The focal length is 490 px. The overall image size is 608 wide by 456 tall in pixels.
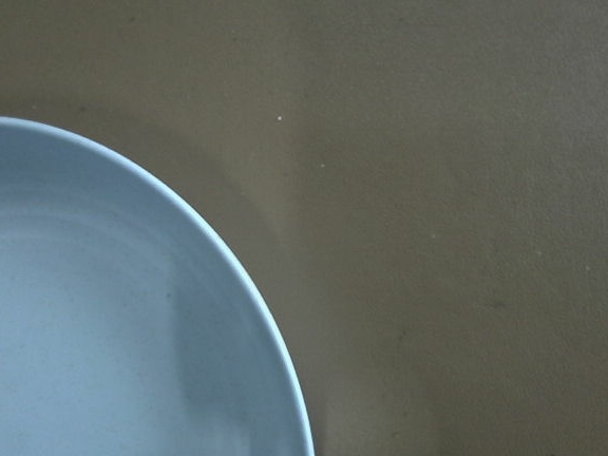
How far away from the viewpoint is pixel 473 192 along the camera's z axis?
16.3cm

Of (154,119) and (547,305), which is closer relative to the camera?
(547,305)

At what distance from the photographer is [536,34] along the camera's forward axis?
0.521 ft

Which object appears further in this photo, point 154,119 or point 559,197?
point 154,119

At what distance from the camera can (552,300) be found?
0.159 meters

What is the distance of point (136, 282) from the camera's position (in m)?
0.176

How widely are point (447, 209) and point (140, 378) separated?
0.408ft

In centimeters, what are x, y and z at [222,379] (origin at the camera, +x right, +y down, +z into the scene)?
(-2.8, 5.3, 17.0)

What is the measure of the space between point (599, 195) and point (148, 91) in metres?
0.161

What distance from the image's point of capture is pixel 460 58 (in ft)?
0.535

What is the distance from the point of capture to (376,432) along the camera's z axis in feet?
0.557

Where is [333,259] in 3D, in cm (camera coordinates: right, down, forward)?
(1.0, 1.1, 17.1)

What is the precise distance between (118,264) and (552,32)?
16.8 cm

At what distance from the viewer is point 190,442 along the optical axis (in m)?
0.173

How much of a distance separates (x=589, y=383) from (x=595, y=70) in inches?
4.01

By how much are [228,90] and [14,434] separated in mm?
151

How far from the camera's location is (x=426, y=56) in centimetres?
16.5

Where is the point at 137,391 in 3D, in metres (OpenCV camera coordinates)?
(-0.060, 0.059, 0.178)

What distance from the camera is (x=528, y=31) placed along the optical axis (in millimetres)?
159

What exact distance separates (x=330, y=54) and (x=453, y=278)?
0.290ft
